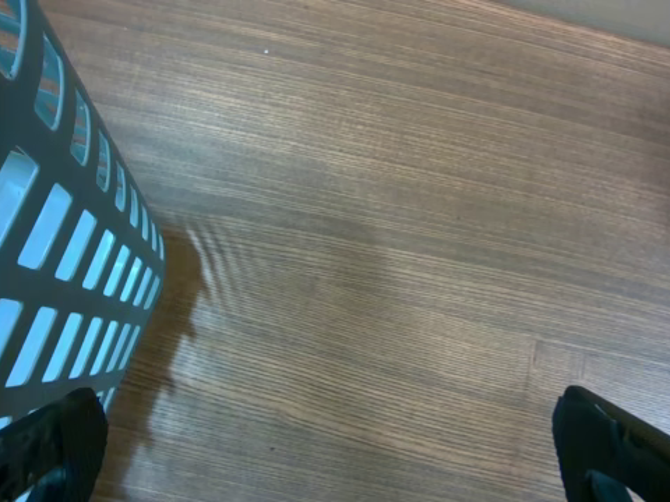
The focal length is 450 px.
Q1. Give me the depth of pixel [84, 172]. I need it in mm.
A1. approx. 154mm

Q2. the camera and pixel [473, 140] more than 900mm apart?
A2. no

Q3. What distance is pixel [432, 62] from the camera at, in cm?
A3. approx. 38.1cm

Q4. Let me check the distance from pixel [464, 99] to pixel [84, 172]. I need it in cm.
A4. approx. 30.7cm

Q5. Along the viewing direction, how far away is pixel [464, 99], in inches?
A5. approx. 14.7in

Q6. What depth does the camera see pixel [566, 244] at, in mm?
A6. approx. 345mm

